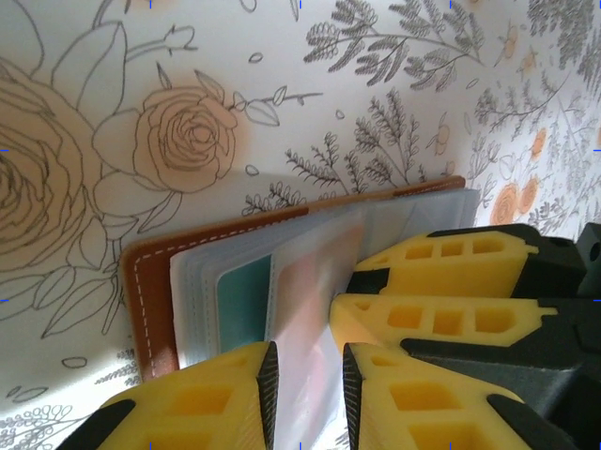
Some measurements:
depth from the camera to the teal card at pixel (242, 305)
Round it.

Approximately 10 cm

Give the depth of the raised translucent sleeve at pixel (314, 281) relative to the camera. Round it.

Approximately 12 cm

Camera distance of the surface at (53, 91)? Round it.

Approximately 7 cm

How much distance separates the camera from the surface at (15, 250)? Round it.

Approximately 7 cm

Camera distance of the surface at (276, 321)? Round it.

Approximately 11 cm

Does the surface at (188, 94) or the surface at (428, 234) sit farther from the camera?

The surface at (428, 234)

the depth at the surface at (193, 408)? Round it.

Approximately 7 cm

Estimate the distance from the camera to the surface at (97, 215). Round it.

Approximately 8 cm

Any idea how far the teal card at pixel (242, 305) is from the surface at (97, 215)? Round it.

Approximately 4 cm

